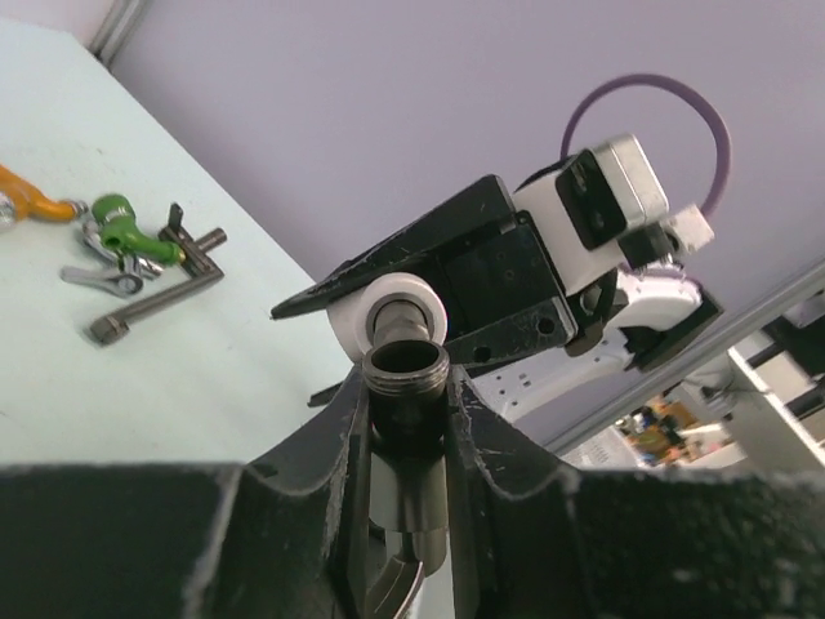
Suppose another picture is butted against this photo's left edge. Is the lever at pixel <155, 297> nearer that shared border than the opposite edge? yes
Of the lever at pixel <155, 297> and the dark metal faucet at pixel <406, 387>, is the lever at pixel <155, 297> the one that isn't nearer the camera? yes
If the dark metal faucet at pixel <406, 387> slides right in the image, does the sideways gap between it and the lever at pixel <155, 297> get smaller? no
